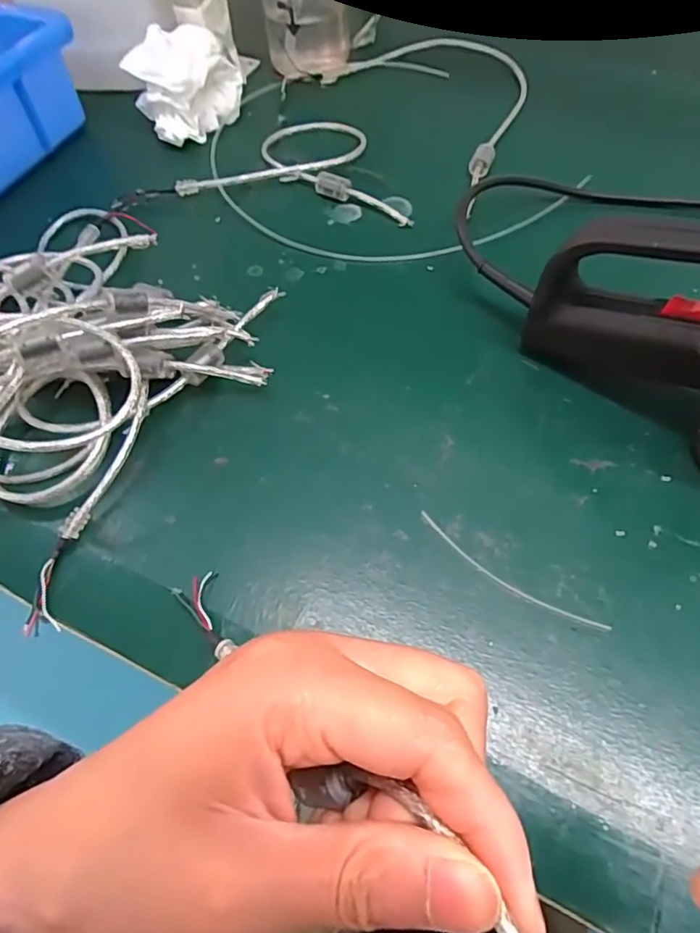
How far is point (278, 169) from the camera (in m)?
0.459
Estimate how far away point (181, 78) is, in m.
0.454
